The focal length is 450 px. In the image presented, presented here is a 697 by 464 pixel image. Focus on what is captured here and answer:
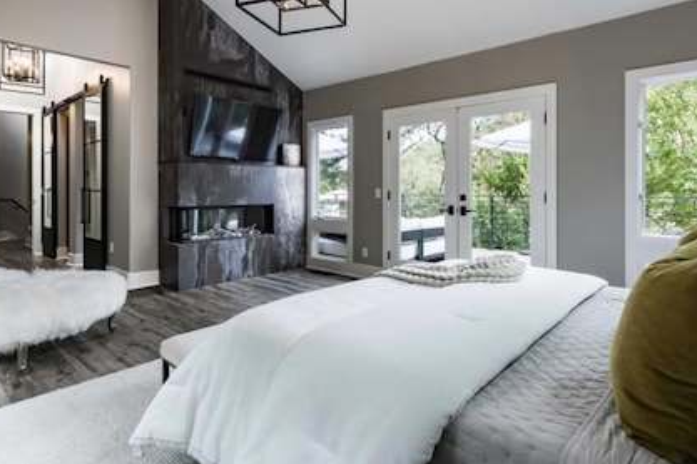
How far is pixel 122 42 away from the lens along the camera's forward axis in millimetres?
4693

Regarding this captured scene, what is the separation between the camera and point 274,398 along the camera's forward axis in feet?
4.35

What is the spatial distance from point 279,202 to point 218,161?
0.98 meters

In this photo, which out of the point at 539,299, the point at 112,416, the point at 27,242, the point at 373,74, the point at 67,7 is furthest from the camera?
the point at 27,242

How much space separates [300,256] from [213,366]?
4.67m

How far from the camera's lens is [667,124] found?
3506mm

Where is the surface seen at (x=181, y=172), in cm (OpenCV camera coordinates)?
(-181, -66, 491)

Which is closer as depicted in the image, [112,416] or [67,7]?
[112,416]

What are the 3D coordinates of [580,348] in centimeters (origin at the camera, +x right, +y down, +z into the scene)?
(74, 36, 148)

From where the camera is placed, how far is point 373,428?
1.11 m

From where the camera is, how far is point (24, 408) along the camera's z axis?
235 centimetres

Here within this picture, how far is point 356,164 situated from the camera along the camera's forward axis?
5612 millimetres

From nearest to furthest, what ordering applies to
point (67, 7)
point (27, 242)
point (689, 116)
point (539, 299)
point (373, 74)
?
point (539, 299) < point (689, 116) < point (67, 7) < point (373, 74) < point (27, 242)

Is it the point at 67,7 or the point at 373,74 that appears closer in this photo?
the point at 67,7

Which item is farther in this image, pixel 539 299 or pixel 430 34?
pixel 430 34

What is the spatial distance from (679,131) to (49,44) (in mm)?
5548

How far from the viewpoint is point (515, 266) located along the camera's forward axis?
221cm

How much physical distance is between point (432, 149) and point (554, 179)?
1.36 metres

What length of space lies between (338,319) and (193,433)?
0.64 meters

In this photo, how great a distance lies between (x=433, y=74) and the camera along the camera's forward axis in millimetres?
4762

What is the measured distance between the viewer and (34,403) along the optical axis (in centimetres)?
240

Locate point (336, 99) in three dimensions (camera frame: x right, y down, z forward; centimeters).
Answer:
(-15, -173, 571)

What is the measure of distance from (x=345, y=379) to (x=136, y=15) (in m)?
5.05
